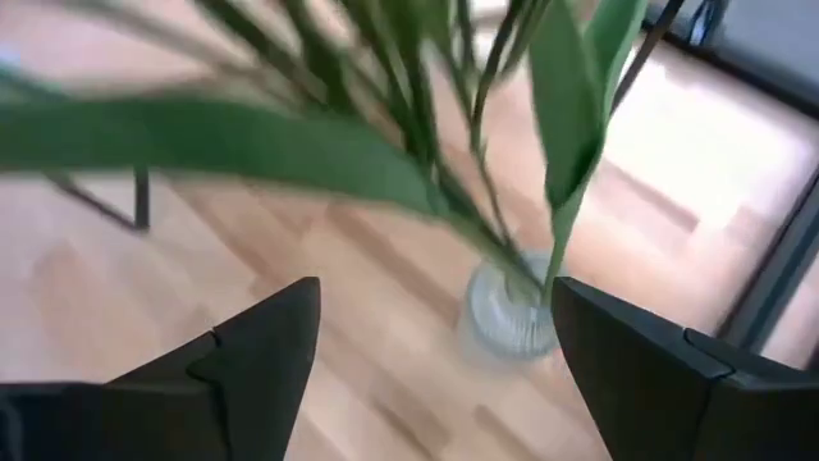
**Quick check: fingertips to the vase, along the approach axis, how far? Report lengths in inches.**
Along the gripper's pointing direction, the vase lies ahead of the fingertips by 6.5 inches.

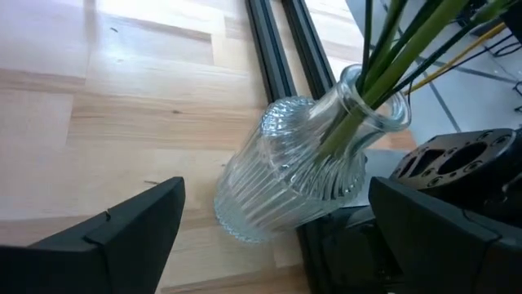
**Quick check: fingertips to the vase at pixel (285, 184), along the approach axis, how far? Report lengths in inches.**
Along the gripper's pointing direction, the vase lies ahead of the fingertips by 0.4 inches.

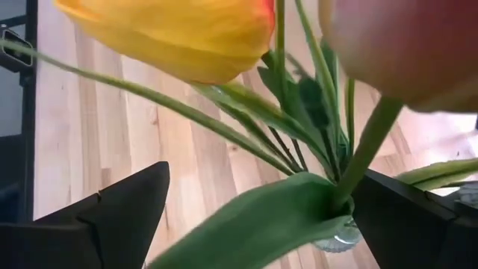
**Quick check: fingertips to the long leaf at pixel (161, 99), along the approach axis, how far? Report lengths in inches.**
Along the gripper's pointing direction, the long leaf at pixel (161, 99) lies ahead of the fingertips by 10.0 inches.

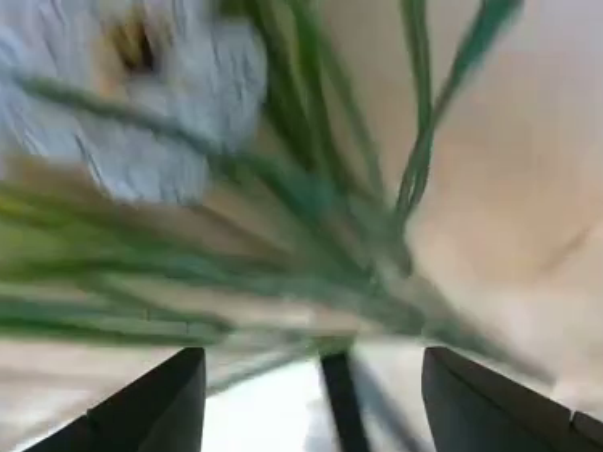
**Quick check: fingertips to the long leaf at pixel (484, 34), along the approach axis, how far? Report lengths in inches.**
Along the gripper's pointing direction, the long leaf at pixel (484, 34) lies ahead of the fingertips by 0.4 inches.

